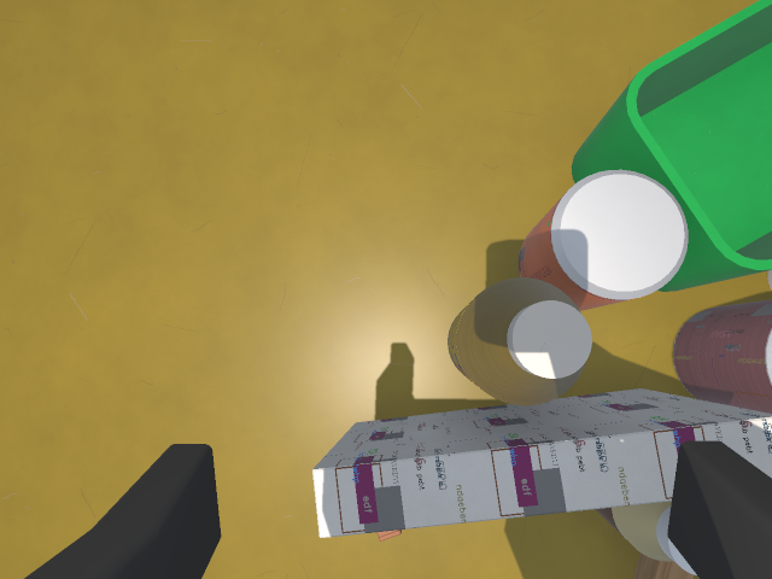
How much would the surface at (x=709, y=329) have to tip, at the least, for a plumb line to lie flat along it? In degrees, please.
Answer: 0 deg
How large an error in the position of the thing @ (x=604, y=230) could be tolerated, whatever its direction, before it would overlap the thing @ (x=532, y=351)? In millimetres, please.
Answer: 15 mm
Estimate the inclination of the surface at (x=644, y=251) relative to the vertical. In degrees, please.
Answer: 90 deg
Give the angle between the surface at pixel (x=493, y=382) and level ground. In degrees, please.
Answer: 64 deg
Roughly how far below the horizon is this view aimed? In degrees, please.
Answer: 82 deg
